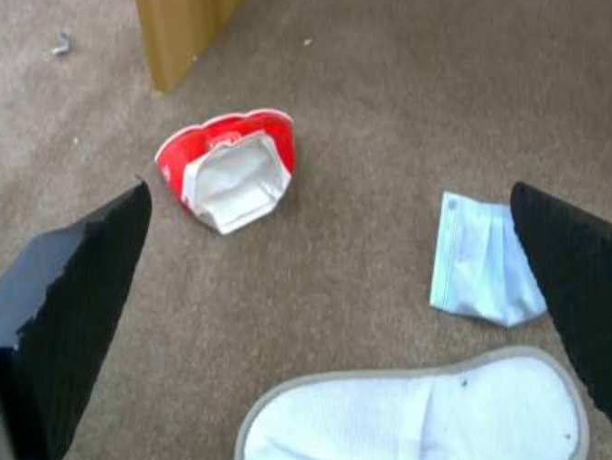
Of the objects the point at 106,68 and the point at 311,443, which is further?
the point at 106,68

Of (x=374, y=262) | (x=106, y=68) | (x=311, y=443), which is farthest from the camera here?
(x=106, y=68)

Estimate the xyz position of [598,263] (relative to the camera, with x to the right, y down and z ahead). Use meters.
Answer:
(0.060, 0.005, 0.093)

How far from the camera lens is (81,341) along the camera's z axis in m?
0.087

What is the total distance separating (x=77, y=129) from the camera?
0.539 metres

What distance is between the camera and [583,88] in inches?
23.03

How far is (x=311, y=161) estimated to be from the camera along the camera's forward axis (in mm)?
515

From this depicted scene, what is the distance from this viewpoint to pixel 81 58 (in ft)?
2.024

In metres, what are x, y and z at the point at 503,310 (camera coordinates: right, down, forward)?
(0.173, 0.053, 0.396)

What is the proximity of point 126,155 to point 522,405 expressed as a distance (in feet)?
1.470

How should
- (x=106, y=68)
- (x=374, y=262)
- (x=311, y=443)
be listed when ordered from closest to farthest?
(x=311, y=443)
(x=374, y=262)
(x=106, y=68)

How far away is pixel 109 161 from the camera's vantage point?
511 millimetres

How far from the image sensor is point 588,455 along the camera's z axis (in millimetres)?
358

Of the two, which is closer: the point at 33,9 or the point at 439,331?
the point at 439,331

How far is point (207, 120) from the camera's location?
0.502 meters

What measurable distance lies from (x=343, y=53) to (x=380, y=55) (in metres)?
0.052

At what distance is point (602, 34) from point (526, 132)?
0.781ft

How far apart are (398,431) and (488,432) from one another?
0.070 metres

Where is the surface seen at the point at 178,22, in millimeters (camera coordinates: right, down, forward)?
(-164, -200, 558)

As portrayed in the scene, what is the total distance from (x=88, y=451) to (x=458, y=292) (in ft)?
1.079

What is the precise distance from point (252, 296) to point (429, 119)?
0.286 metres

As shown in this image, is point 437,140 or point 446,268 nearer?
point 446,268

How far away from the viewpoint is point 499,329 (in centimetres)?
40.9
